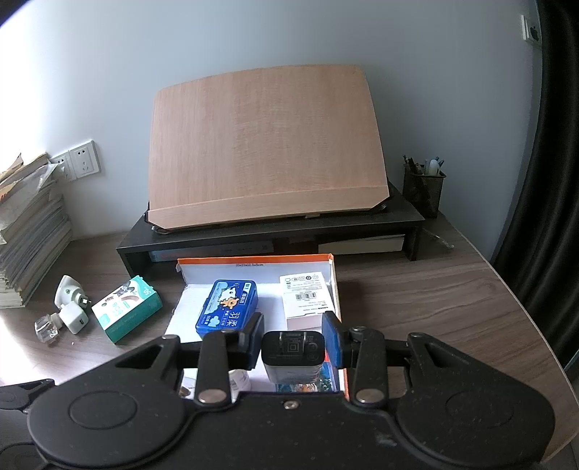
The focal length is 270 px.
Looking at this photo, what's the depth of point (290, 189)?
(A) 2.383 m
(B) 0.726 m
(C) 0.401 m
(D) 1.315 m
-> (C) 0.401 m
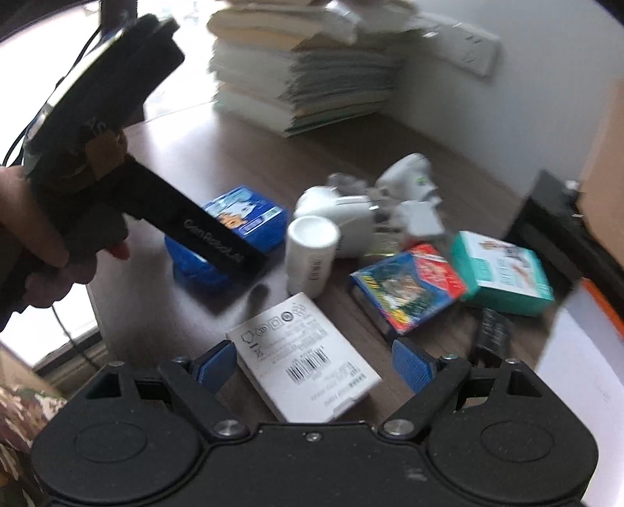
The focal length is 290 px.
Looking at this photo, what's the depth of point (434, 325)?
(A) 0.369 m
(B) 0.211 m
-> (B) 0.211 m
